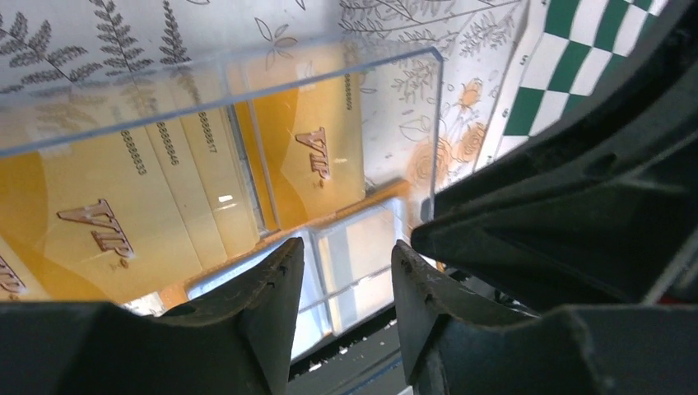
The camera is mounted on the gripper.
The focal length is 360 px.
distant one of the spot at pixel [361, 122], the spot at pixel [528, 109]	The spot at pixel [528, 109]
nearer of the spot at pixel [586, 28] and the spot at pixel [225, 269]	The spot at pixel [225, 269]
farther target (the spot at pixel [306, 132], the spot at pixel [247, 342])	The spot at pixel [306, 132]
range to the spot at pixel [269, 140]	15.9 cm
est. distance the spot at pixel [306, 132] to the spot at pixel [247, 342]	12.1 cm
